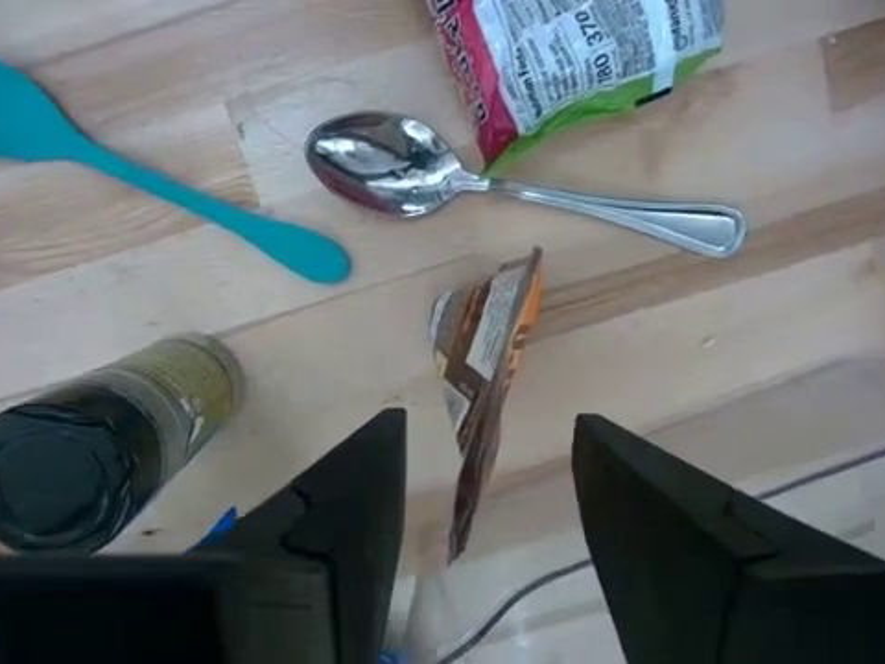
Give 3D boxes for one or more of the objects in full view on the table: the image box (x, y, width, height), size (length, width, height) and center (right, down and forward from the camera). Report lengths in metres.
1. brown snack wrapper: [430, 247, 112, 316], [0.094, 0.026, 0.082], [0.006, 0.014, 0.220] m
2. silver metal spoon: [306, 113, 441, 145], [0.179, 0.036, 0.027], [0.039, -0.055, 0.237] m

